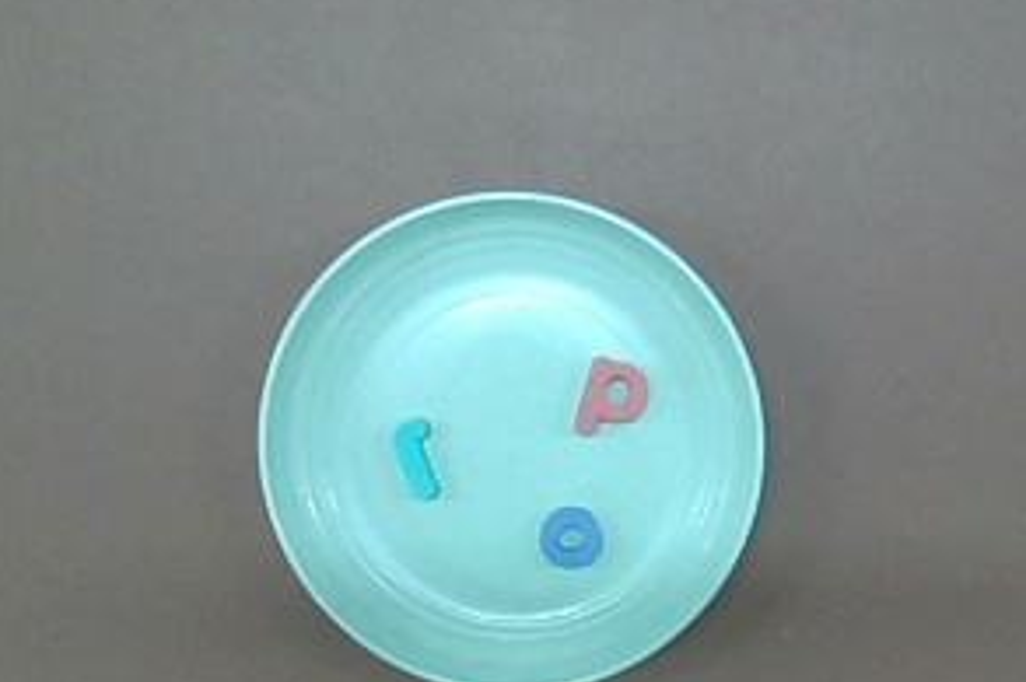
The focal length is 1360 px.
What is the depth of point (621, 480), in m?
0.550
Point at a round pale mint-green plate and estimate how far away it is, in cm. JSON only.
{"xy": [470, 313], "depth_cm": 54.2}
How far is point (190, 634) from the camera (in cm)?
56.6
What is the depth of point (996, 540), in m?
0.558
